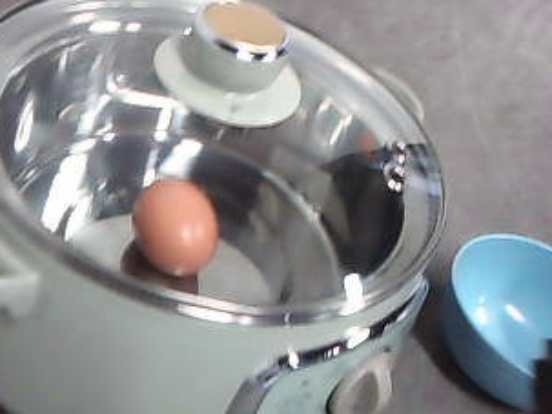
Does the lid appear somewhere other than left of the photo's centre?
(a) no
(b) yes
(a)
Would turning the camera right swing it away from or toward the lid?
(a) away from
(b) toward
(a)
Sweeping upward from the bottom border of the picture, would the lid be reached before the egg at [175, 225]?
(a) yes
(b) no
(b)
